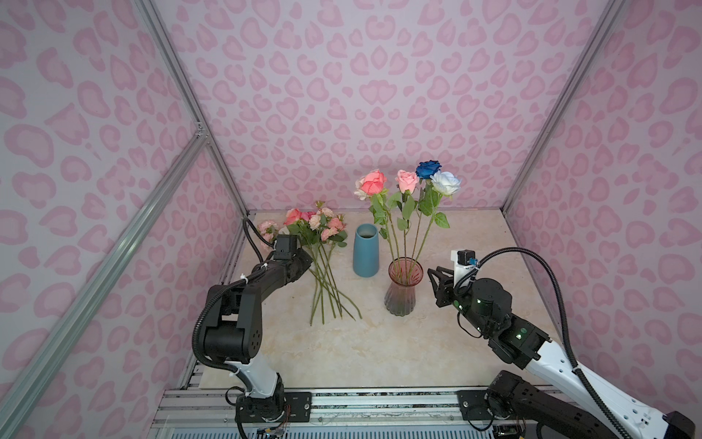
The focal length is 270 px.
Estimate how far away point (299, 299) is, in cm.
96.1
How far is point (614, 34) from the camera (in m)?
0.728
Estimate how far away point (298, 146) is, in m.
1.032
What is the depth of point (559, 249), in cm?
95.7
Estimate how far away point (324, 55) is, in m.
0.814
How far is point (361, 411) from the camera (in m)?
0.746
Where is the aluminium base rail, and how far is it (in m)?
(304, 413), 0.735 m
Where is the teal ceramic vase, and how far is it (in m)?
(366, 249), 0.912 m
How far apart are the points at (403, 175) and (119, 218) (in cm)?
69.9
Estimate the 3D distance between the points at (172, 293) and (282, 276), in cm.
40.3
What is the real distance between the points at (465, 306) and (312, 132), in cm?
76.5
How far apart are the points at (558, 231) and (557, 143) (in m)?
0.303
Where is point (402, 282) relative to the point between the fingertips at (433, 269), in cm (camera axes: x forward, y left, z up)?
1.4, 7.9, -3.9
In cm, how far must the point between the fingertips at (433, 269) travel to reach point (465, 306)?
14.6
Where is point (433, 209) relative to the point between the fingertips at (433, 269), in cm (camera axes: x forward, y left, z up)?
-1.9, 0.4, 15.9
